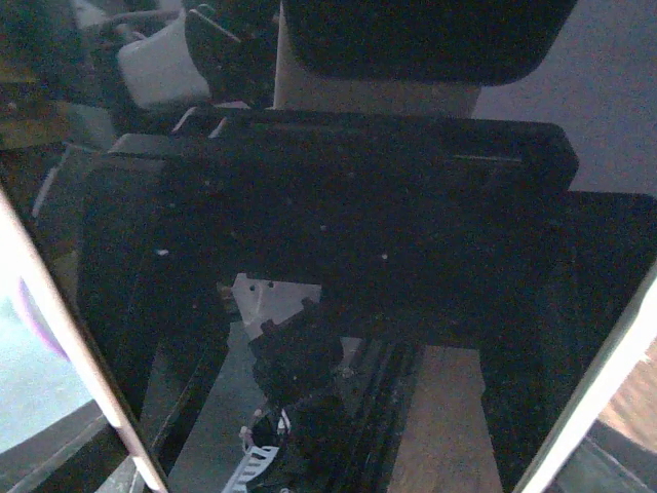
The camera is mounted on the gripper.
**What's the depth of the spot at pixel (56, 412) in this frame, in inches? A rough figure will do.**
Close to 17 in.

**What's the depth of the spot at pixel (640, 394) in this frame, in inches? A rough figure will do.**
Close to 10 in.

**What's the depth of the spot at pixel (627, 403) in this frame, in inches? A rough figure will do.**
Close to 10 in.

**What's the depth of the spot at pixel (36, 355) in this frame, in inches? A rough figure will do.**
Close to 20 in.

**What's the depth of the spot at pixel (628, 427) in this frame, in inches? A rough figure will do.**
Close to 10 in.

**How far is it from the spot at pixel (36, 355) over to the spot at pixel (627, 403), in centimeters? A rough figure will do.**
My estimate is 63 cm.

